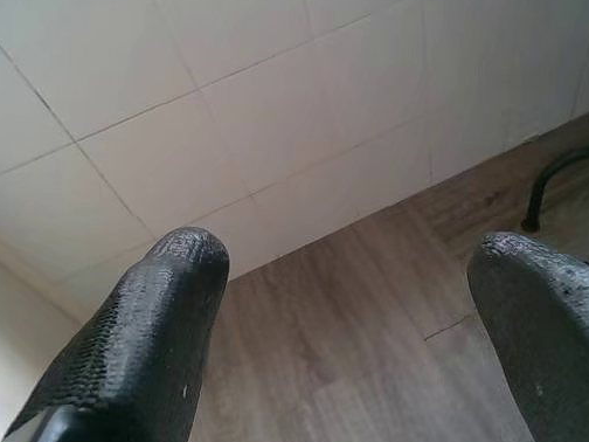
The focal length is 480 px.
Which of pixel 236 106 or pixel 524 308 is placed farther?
pixel 236 106

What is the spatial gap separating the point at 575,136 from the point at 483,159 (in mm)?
203

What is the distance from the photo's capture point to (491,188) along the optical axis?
0.976 m

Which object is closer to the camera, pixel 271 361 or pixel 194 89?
pixel 194 89

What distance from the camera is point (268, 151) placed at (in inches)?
32.63

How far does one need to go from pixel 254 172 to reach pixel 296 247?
0.247 m

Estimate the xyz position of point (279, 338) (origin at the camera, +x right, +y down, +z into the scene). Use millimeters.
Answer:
(-26, 216, 896)

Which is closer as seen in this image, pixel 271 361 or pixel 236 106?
pixel 236 106

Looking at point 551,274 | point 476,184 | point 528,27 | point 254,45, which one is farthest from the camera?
point 476,184

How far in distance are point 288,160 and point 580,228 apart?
56.4cm

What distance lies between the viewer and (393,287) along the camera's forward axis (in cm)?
89.8

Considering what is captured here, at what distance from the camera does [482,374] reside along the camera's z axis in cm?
75.6

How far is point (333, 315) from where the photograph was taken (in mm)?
895

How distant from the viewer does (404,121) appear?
0.879m

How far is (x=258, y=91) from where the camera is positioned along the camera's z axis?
740 millimetres

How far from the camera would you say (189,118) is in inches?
28.96

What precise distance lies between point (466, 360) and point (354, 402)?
196mm

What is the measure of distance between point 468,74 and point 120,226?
67.8 cm

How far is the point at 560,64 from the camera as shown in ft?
2.966

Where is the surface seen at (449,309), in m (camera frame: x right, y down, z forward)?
(0.275, 0.156, 0.840)

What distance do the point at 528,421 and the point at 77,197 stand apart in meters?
0.796

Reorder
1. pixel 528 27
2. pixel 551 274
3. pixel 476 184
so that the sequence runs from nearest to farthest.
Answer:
1. pixel 551 274
2. pixel 528 27
3. pixel 476 184

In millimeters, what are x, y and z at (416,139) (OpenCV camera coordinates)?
(241, -160, 924)
